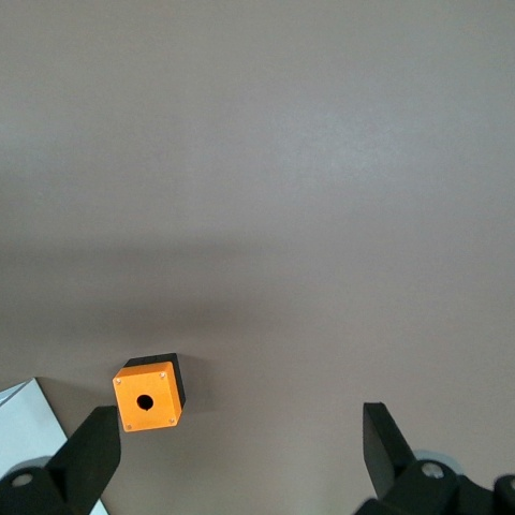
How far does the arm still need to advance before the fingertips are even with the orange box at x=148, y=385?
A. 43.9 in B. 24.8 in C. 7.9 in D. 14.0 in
D.
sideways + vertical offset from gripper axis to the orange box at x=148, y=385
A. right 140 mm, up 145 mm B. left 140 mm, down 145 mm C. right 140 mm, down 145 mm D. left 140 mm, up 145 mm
B.
